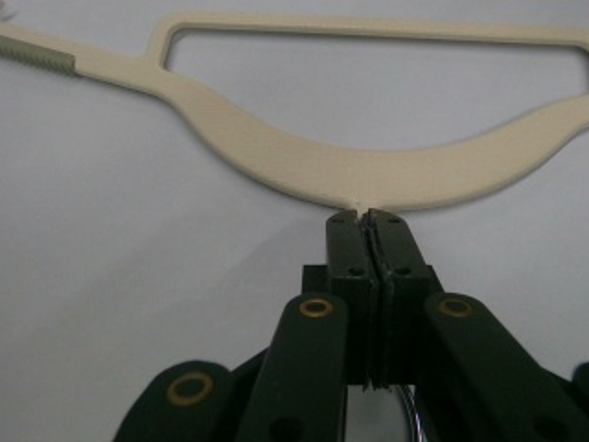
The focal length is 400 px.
Q: How far does the surface at x=398, y=124 lie from the point of view of this shot?
A: 5.1 inches
Q: Give the 3D distance separating the surface at x=61, y=188 and the surface at x=124, y=214.
A: 0.9 inches
Q: Estimate the distance from the camera to the surface at x=162, y=251.
A: 4.6 inches
Q: What's the extra depth of the surface at x=124, y=214 beyond the surface at x=490, y=328?
A: 2.4 inches
